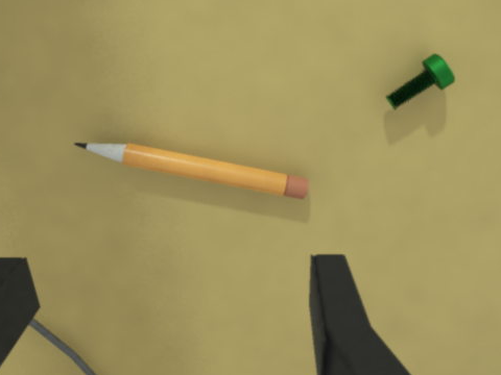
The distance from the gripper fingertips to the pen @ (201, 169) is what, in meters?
I'd put it at 0.074 m.

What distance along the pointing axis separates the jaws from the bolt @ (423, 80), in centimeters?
About 7.5 cm, forward only.

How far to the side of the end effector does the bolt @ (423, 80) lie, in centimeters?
9.5 cm to the right, more or less.

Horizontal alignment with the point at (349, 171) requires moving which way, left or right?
Going by the photo, right.

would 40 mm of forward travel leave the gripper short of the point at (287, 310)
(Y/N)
Y

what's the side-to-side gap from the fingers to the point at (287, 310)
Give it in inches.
1.5 in to the right.

